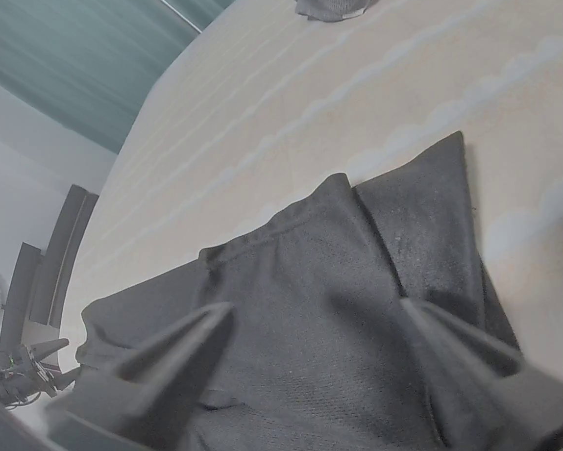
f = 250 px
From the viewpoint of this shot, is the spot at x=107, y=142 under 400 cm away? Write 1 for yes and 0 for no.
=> 1
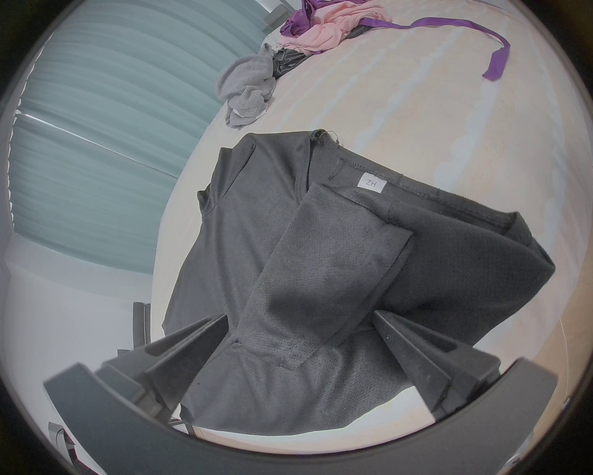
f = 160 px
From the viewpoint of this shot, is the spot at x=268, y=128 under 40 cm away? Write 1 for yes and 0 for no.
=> 1
